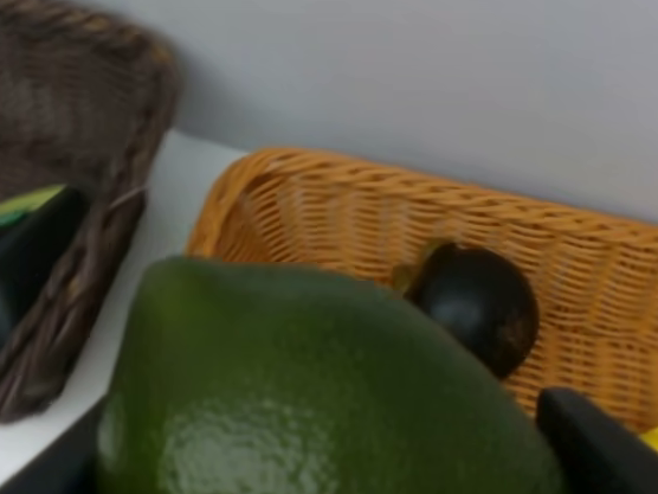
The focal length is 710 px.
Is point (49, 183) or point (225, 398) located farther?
point (49, 183)

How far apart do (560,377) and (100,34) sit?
0.872ft

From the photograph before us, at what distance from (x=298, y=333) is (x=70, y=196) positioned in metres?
0.266

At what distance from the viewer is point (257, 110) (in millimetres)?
359

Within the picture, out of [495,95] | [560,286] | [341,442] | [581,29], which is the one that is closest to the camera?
[341,442]

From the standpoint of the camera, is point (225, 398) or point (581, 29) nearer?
point (225, 398)

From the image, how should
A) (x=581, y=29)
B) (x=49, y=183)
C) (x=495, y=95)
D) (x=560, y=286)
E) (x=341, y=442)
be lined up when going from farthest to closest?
(x=49, y=183)
(x=560, y=286)
(x=495, y=95)
(x=581, y=29)
(x=341, y=442)

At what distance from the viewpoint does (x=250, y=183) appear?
319 mm

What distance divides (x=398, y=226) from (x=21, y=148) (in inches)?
8.44

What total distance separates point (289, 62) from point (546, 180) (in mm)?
130

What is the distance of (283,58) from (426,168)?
0.090 m

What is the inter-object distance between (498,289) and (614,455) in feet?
0.697

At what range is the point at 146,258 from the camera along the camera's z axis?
14.90 inches

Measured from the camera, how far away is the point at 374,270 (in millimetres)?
355

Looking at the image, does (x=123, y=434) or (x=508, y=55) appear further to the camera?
(x=508, y=55)

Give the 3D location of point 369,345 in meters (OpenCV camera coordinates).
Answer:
(0.005, 0.011, 0.081)

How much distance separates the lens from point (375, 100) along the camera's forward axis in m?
0.322

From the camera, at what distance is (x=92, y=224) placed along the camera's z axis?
0.280 metres

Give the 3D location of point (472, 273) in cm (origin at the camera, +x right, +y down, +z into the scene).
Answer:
(6.1, 1.1, 30.3)

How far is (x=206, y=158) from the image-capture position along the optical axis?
0.401m

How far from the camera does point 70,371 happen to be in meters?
0.342

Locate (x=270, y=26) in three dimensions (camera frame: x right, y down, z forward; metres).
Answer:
(-0.025, -0.093, 0.301)

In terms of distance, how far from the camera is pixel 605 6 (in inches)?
9.53
